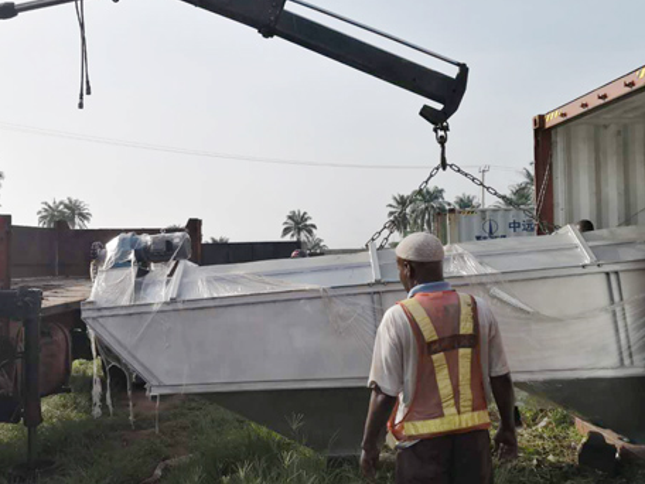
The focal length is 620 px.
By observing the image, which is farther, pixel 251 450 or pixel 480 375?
pixel 251 450

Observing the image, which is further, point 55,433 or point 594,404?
point 55,433

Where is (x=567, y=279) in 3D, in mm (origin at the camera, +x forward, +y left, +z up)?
(3962, -1534, -234)

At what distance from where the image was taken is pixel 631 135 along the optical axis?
5856 millimetres

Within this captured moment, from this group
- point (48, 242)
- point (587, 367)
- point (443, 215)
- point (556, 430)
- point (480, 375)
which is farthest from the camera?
point (443, 215)

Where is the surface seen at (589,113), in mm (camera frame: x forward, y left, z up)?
(5139, -2171, 1046)

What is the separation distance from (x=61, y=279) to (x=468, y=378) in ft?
29.1

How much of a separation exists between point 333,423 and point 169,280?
1.49 metres

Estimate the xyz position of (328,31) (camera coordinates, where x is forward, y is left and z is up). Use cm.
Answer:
(469, -5, 160)

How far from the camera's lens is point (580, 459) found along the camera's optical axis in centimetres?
432

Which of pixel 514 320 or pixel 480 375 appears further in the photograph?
pixel 514 320

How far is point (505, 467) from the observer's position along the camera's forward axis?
13.5 ft

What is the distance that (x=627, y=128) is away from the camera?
584cm

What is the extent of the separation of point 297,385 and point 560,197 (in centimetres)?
329

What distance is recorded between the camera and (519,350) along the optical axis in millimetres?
3980

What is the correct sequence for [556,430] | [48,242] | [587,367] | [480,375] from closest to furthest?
[480,375], [587,367], [556,430], [48,242]

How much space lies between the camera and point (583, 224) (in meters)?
5.38

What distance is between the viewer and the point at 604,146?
19.3 feet

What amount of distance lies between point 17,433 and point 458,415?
462 centimetres

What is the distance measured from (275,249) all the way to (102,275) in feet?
39.8

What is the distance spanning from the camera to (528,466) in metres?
4.37

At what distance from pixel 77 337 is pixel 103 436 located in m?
1.48

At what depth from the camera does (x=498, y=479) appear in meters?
4.00
